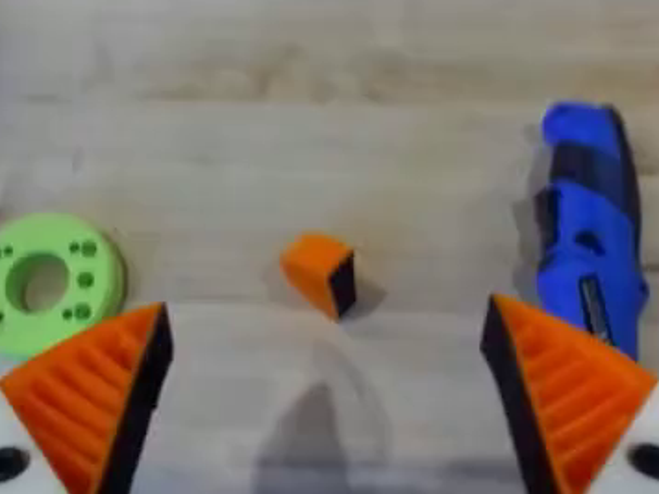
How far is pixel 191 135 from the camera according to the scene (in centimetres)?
43.4

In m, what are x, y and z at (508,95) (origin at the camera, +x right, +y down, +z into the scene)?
(0.111, -0.095, 0.429)

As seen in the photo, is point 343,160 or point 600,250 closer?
point 600,250

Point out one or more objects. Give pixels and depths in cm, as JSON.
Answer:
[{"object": "screwdriver", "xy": [587, 224], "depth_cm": 35.7}]

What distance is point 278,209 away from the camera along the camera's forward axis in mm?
412

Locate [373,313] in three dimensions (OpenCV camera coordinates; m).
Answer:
(0.025, 0.038, 0.386)

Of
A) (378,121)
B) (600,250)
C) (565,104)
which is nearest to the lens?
(600,250)

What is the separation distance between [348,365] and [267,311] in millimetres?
57

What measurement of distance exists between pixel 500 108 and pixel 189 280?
0.219 m

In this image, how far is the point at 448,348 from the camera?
0.377 m

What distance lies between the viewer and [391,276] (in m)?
0.393

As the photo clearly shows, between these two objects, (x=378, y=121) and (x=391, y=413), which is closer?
(x=391, y=413)

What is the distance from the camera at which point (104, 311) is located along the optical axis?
379 mm

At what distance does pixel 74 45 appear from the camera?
465 mm

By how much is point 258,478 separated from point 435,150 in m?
0.219

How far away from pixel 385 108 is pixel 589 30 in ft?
0.462

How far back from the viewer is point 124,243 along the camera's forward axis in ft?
1.349

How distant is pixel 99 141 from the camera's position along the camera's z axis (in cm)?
43.7
